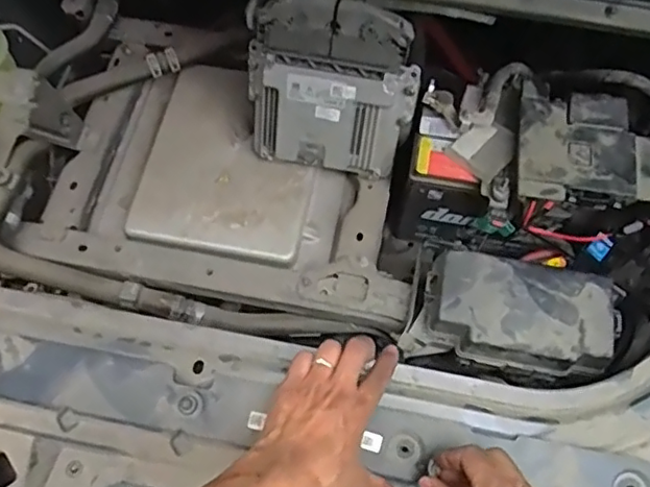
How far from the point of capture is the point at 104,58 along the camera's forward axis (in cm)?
86.9

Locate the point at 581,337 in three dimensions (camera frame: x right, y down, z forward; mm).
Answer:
(270, 99, 639)

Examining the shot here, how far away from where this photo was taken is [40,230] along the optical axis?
753 millimetres

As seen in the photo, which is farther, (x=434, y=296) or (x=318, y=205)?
(x=318, y=205)

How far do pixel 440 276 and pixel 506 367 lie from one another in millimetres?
121

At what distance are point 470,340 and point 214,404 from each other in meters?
0.272

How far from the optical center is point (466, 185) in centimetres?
71.5

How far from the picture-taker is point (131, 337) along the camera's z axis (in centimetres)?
61.2

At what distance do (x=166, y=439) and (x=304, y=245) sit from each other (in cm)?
29.0

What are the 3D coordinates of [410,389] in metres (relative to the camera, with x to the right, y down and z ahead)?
(0.083, 0.141, 0.590)

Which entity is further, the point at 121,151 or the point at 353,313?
the point at 121,151

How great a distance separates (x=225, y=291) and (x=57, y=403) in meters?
0.214

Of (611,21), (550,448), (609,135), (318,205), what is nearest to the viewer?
(550,448)

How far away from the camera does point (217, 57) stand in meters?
0.828

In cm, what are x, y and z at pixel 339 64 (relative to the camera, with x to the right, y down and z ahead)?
(1.6, -19.7, 66.8)

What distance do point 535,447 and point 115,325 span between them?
423mm

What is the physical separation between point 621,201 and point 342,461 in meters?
0.417

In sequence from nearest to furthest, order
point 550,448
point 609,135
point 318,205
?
1. point 550,448
2. point 609,135
3. point 318,205

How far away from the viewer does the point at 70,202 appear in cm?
77.2

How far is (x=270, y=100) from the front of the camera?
2.356ft

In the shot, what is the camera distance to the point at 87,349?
60.4cm

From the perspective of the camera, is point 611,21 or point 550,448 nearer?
point 550,448

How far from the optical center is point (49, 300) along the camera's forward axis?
0.629 meters
